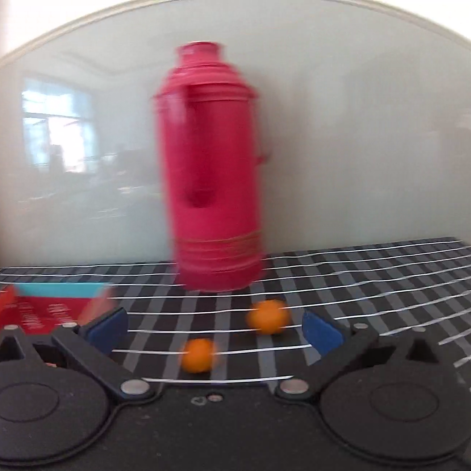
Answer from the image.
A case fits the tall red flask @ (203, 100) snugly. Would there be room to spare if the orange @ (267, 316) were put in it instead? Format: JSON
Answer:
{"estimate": "yes"}
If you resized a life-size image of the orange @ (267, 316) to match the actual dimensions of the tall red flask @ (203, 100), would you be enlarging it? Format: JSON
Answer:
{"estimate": "yes"}
